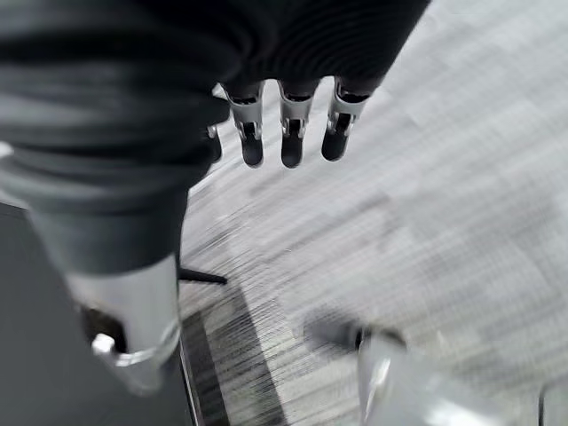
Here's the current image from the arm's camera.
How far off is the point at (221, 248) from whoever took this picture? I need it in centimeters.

~83.0 centimeters

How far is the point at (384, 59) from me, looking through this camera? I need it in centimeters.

~8.2 centimeters

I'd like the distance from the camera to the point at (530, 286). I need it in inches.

~19.4 inches

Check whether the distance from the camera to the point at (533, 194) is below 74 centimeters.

Yep

